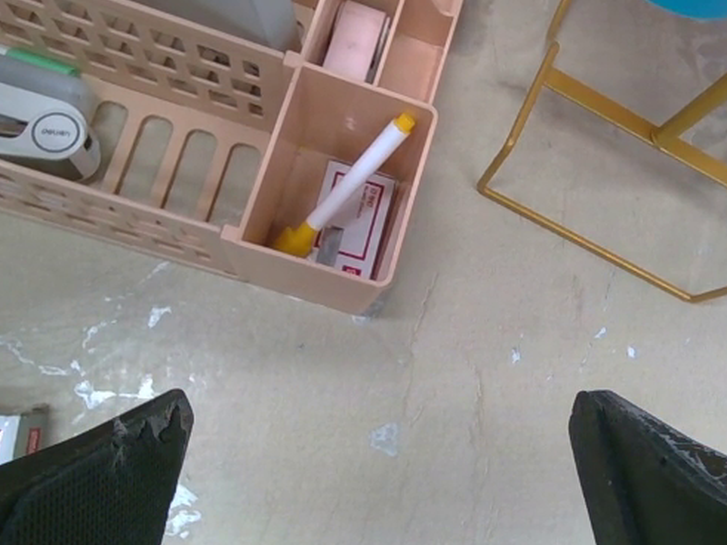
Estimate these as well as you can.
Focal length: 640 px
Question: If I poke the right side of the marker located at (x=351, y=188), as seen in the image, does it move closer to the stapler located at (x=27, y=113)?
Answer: Yes.

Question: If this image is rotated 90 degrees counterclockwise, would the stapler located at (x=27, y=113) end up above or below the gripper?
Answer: Below.

